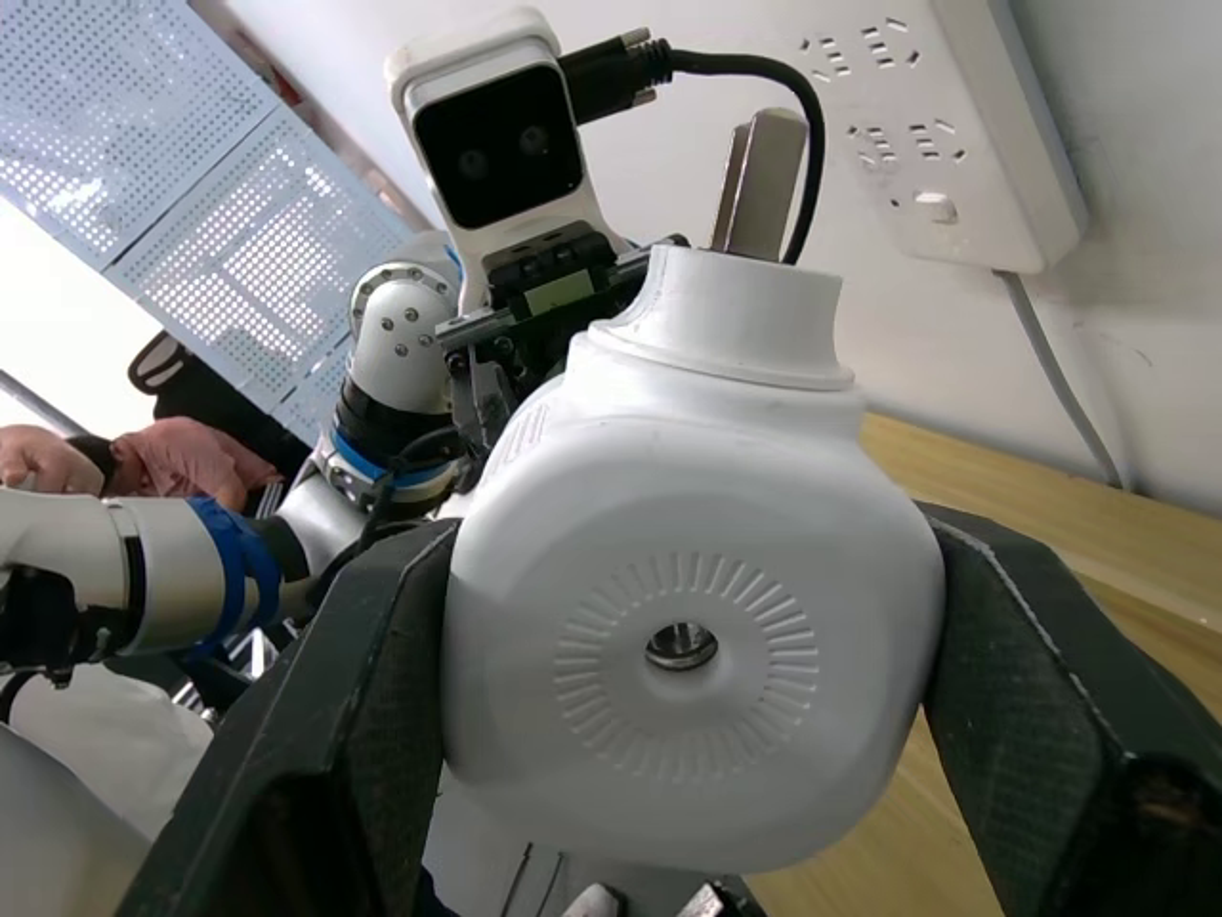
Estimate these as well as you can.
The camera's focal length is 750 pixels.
Tell me if the white rounded plastic heater at pixel (694, 616) would slide into a 99 mm opening without touching the sides. (yes/no)
Yes
